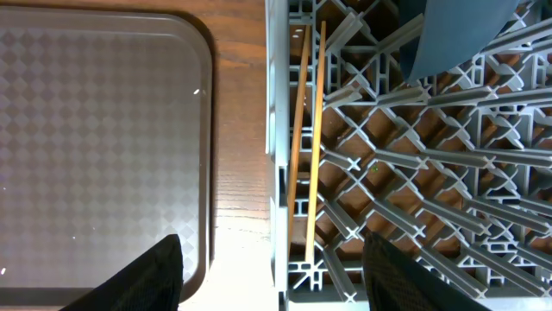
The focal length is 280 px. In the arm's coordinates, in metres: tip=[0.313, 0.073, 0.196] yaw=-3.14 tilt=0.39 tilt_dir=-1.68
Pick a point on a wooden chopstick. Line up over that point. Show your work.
Wooden chopstick: at (316, 130)
Going straight down, the gripper lands at: (265, 178)
Offset right in the picture ≈ 0.050 m
Offset up in the picture ≈ 0.050 m
Picture right, in the arm's axes = (cos(yaw), sin(yaw)) = (cos(-3.14), sin(-3.14)) = (-1.000, -0.002)
Picture up, in the arm's axes = (-sin(yaw), cos(yaw)) = (0.002, -1.000)
Move = offset right * picture right + offset up * picture up = 0.050 * (-1.000, -0.002) + 0.050 * (0.002, -1.000) = (-0.050, -0.050) m
New position = tip + move = (0.313, 0.073) + (-0.050, -0.050) = (0.263, 0.023) m
Length of the move = sqrt((-0.050)^2 + (-0.050)^2) = 0.071 m
Lined up before the move (within 0.02 m)? 0.071 >= 0.02, so no
